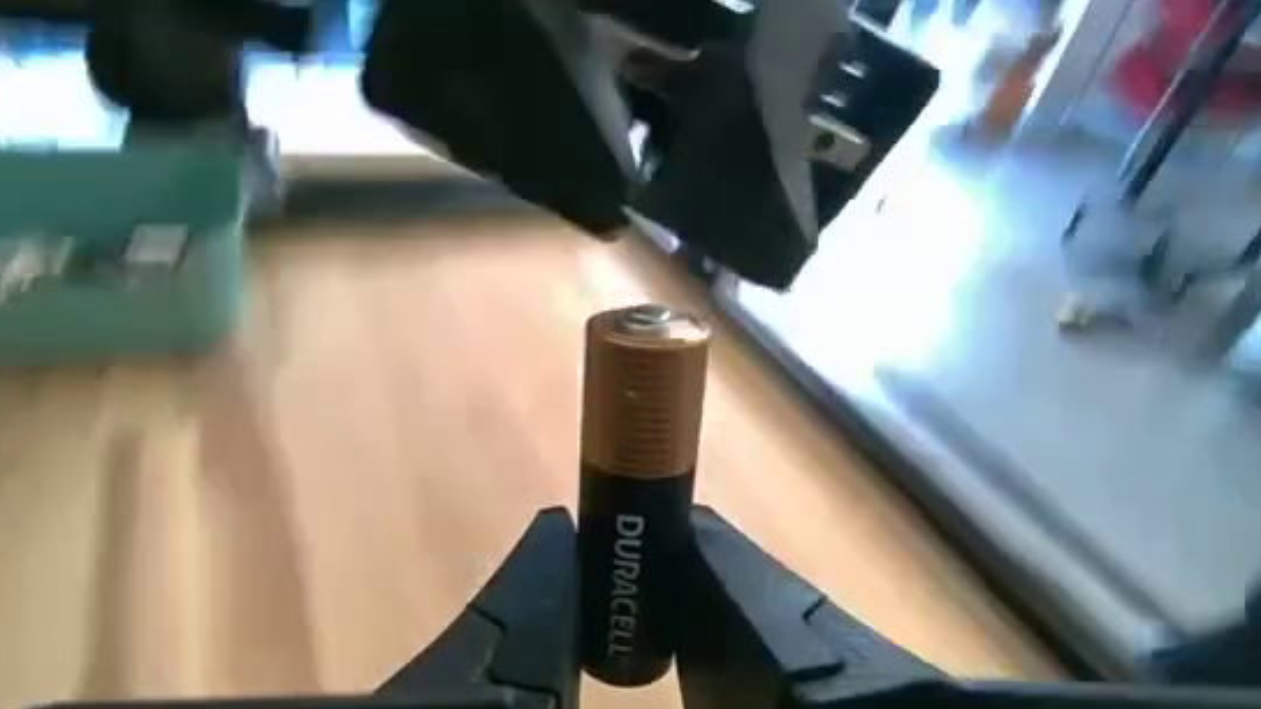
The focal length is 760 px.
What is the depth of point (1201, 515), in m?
1.84
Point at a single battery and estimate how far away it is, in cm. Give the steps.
Pixel: (636, 496)
Endpoints: (630, 687), (648, 307)
Span in the image = √((648 − 630)² + (687 − 307)²) = 380 px
Real span ≈ 4.9 cm
Distance = focal length × real span ÷ span in the image = 760 × 4.9 ÷ 380 = 9.8 cm
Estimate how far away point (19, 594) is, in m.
0.31
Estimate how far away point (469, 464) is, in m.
0.41
